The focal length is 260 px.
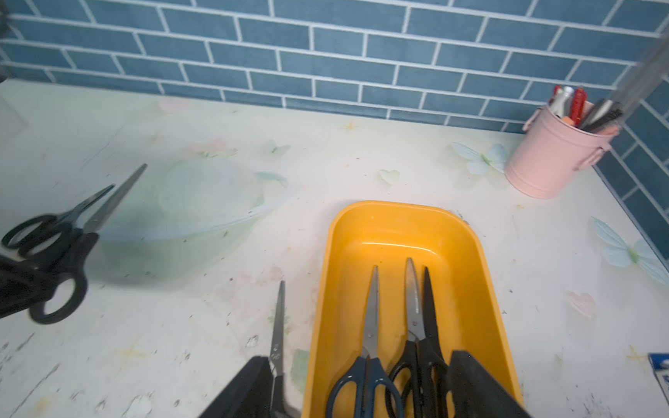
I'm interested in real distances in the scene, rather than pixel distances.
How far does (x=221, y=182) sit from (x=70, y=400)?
263 mm

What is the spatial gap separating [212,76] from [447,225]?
0.521 meters

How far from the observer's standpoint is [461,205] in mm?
395

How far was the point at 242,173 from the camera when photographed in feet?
1.381

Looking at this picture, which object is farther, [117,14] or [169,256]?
[117,14]

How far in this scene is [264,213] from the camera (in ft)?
1.225

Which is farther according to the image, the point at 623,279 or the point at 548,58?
the point at 548,58

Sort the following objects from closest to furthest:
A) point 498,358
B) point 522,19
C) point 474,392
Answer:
point 474,392 < point 498,358 < point 522,19

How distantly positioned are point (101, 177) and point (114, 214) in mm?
80

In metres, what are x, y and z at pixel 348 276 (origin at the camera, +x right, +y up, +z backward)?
(0.018, -0.076, -0.316)

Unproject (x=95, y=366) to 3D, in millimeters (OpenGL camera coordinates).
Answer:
(-224, -138, -260)

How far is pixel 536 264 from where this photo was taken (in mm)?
335

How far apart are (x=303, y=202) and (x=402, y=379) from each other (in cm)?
24.2

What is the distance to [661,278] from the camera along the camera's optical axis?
32.5cm

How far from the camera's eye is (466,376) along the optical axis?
7.4 centimetres

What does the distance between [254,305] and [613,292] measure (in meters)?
0.452

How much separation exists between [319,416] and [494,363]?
6.19 inches

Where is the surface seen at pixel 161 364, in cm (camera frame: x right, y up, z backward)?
(-16.6, -14.0, -26.1)

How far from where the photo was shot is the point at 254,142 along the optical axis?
0.469 meters

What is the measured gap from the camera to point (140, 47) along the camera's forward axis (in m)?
0.514

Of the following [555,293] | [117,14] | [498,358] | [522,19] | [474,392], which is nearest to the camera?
[474,392]

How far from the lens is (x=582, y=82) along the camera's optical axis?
464mm

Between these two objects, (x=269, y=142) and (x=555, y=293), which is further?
(x=269, y=142)
